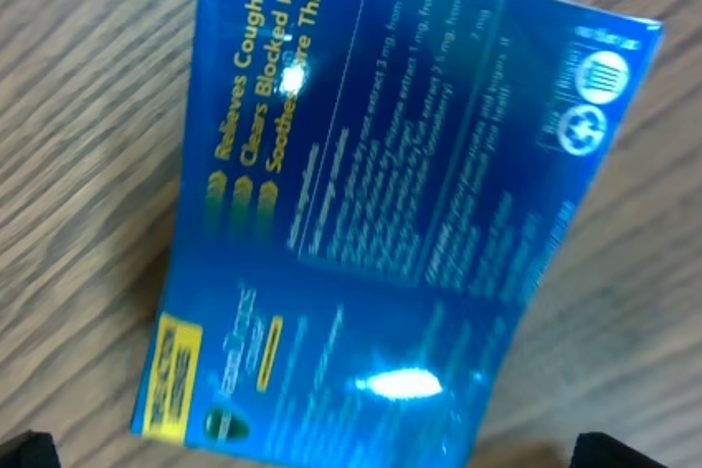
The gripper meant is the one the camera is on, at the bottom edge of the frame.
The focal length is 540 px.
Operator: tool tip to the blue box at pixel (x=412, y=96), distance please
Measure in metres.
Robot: 0.068 metres
